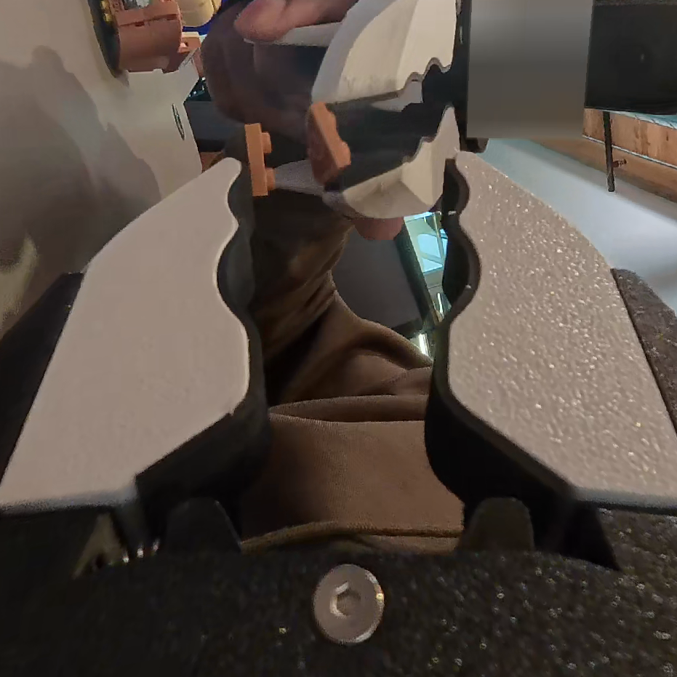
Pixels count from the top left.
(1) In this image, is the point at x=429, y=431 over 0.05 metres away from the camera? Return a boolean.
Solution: True
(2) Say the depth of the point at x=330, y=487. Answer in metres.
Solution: 0.266
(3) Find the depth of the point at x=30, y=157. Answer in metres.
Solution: 0.191
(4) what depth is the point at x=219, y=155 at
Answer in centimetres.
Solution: 139.0
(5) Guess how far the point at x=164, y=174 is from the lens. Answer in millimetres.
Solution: 408
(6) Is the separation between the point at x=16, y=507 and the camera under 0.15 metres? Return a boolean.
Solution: True
